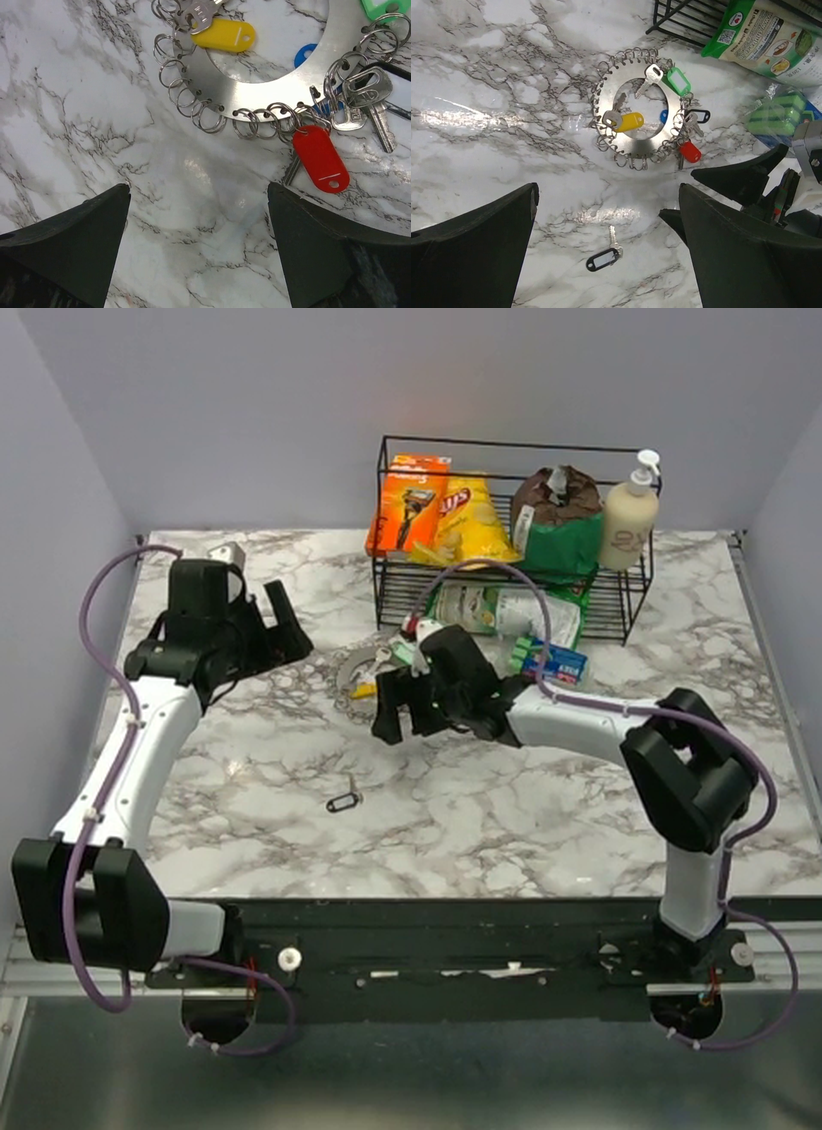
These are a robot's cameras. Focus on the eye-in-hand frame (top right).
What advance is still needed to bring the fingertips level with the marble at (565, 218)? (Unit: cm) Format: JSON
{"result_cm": 6.9}

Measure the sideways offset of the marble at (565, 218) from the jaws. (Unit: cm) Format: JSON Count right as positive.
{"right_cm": -6.3}

